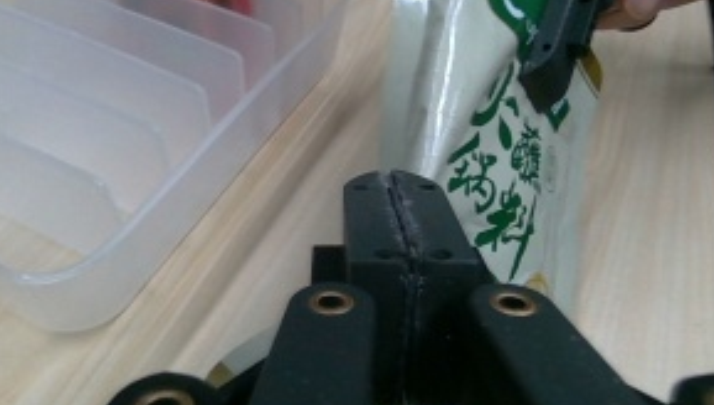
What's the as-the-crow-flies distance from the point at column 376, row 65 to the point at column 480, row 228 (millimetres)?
roughly 190 mm
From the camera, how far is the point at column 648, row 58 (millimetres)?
I'd estimate 367 mm.
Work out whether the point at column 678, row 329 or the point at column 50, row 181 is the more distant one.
I think the point at column 678, row 329.
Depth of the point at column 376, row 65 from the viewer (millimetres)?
Roughly 328 mm.
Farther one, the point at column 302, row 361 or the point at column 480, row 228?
I think the point at column 480, row 228.
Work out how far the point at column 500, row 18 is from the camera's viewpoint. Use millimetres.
About 163 mm from the camera.
